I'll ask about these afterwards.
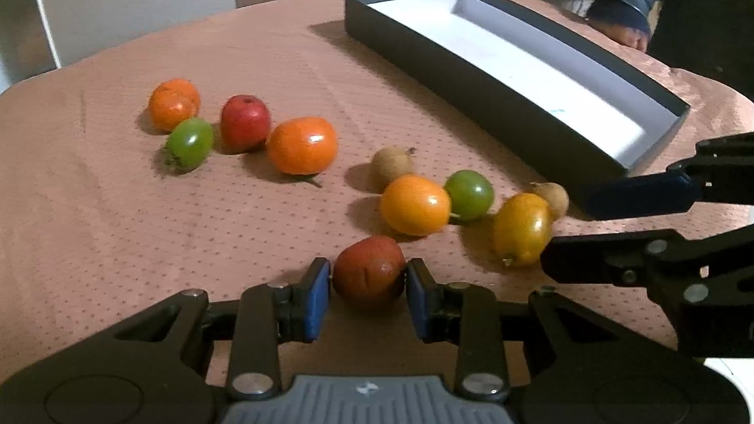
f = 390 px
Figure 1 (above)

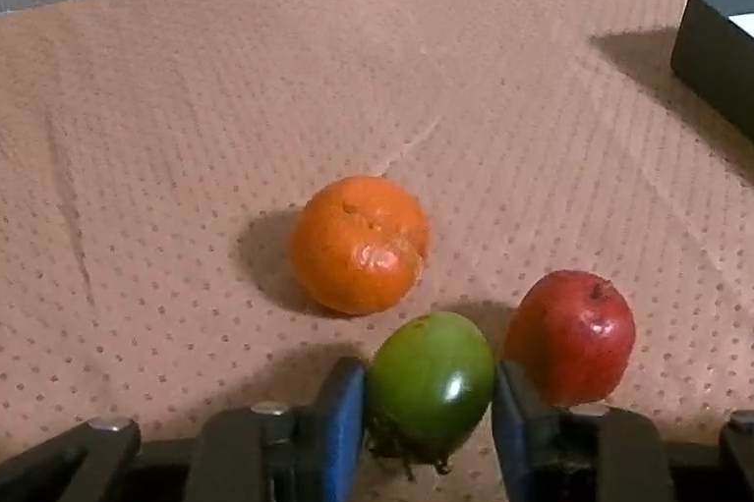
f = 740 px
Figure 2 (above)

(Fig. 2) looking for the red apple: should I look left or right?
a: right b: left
a

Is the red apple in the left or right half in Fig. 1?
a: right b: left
b

